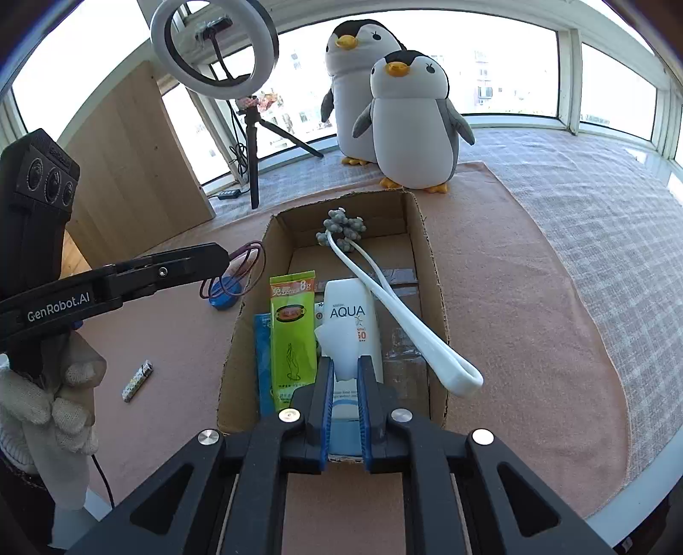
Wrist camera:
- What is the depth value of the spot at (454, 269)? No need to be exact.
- 27 cm
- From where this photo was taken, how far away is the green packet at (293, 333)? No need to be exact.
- 22 cm
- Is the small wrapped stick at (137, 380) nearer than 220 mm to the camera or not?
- nope
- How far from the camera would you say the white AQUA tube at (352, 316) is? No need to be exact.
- 21 cm
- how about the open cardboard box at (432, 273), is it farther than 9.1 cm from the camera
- yep
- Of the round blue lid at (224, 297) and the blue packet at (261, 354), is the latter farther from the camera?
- nope
